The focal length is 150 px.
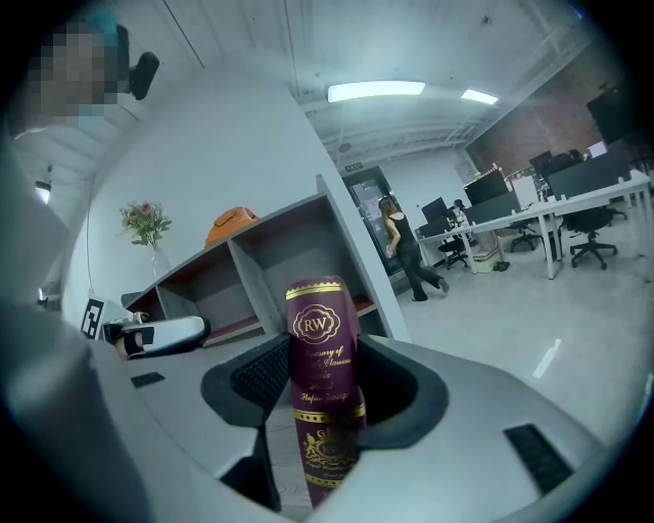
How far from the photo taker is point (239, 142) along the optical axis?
1.558ft

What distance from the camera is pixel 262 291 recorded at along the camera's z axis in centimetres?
37.9

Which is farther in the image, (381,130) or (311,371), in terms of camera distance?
(381,130)

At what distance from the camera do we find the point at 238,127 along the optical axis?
1.564ft

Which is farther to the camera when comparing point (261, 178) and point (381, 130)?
point (381, 130)

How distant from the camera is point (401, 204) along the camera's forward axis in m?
3.166

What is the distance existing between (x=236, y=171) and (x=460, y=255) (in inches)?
147.53

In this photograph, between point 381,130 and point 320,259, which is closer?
point 320,259

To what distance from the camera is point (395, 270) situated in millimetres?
3229

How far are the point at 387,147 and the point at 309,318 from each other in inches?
157.52

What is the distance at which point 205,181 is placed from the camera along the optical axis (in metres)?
0.467

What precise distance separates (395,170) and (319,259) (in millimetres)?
3818

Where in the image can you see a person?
[400, 249]

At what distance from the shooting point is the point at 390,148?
2896 mm

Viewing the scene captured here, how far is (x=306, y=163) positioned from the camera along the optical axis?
478mm

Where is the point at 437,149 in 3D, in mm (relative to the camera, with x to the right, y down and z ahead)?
(3055, -3034, 3175)

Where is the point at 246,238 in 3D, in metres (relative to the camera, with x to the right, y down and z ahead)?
(-0.209, -0.055, 0.373)

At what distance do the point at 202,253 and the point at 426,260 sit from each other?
12.274ft
